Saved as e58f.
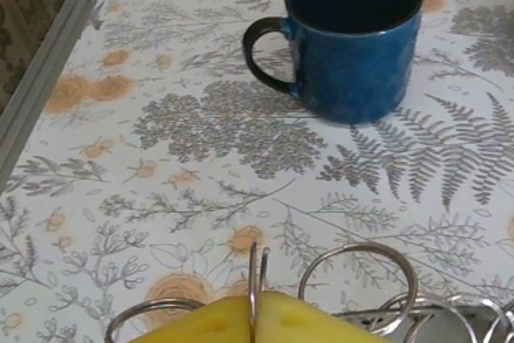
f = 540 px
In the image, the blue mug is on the right.
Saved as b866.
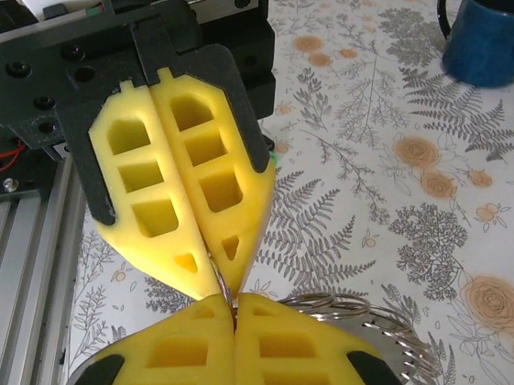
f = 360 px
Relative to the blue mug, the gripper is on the left.
